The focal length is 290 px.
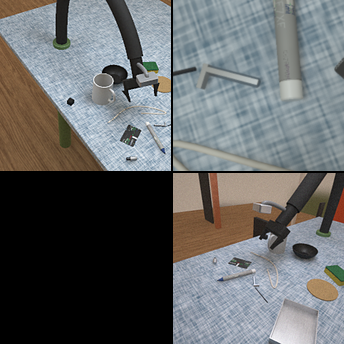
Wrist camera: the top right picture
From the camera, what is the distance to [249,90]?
228mm

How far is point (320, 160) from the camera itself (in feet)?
0.673

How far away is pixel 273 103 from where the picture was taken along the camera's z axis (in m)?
0.221

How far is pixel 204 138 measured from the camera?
0.760ft

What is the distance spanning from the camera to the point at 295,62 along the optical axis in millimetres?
207

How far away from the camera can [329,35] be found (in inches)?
8.58

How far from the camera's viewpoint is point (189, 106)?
23.9 cm

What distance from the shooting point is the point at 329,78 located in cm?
21.3
